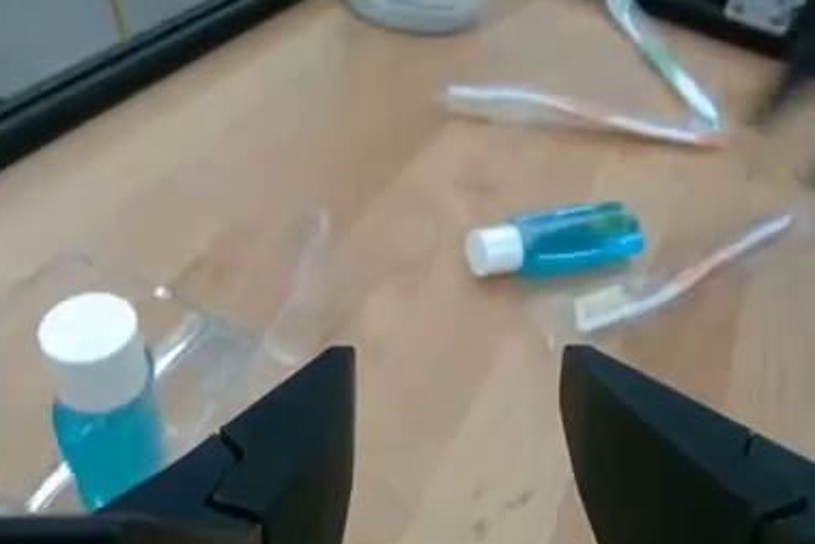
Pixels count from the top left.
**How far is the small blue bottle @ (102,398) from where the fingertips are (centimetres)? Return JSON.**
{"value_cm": 10.4}

